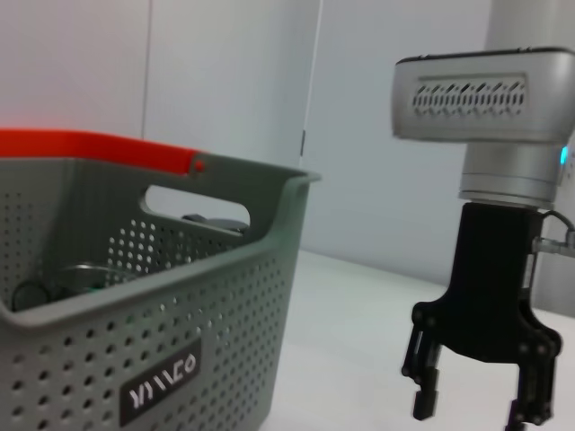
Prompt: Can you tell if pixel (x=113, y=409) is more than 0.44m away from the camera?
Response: no

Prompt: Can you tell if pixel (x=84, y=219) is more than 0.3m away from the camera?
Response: yes

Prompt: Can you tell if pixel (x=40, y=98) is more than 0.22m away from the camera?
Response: yes

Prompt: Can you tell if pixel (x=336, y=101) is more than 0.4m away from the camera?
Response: yes

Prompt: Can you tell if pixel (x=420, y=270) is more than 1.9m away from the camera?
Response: no

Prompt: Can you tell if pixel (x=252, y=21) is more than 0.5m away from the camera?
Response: yes

